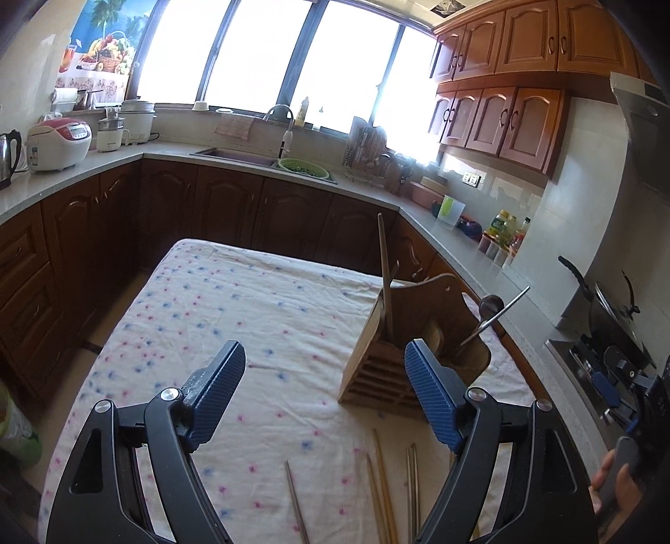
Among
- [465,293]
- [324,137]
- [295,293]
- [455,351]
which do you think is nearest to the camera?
[455,351]

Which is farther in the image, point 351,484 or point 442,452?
point 442,452

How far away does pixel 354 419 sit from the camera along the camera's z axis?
0.28 metres

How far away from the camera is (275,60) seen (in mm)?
1401

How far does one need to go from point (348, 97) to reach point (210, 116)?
1015mm

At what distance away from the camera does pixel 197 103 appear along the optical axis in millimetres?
1401

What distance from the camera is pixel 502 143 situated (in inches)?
34.67

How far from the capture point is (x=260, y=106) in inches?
62.56

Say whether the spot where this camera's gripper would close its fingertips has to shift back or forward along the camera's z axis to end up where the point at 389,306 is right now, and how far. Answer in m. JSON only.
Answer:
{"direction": "forward", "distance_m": 0.119}

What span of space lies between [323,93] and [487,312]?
1904 mm

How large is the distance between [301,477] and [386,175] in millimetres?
1714

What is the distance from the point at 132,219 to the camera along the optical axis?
113.0 centimetres

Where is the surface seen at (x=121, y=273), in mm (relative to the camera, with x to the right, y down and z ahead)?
(-1126, -8, 1133)

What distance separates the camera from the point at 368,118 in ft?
5.54

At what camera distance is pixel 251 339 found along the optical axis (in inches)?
13.87

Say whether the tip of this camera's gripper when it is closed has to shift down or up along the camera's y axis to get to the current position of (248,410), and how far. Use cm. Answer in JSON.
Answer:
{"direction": "down", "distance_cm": 11.9}

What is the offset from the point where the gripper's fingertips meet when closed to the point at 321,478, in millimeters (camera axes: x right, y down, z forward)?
(-1, 176, 77)

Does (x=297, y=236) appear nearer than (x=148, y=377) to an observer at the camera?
No

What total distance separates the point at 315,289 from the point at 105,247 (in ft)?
3.69

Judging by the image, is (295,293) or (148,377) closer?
(148,377)

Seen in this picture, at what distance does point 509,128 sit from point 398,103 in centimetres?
107.8

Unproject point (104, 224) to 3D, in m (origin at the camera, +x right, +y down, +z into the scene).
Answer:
(-1.013, -0.235, 0.871)

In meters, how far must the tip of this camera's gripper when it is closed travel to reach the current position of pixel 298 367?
0.23

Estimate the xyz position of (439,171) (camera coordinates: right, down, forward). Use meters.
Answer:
(0.949, -0.836, 1.827)

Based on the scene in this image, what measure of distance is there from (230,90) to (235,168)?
3.191ft

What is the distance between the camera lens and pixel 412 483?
8.40 inches

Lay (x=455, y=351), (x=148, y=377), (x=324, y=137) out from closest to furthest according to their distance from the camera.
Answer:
1. (x=148, y=377)
2. (x=455, y=351)
3. (x=324, y=137)
